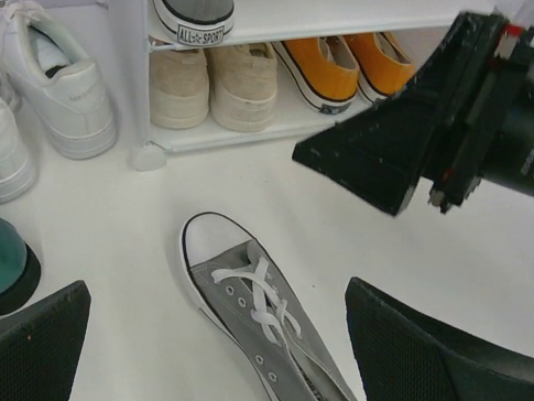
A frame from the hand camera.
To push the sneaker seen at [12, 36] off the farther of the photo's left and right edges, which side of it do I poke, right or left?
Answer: left
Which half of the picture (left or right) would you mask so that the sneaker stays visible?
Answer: right
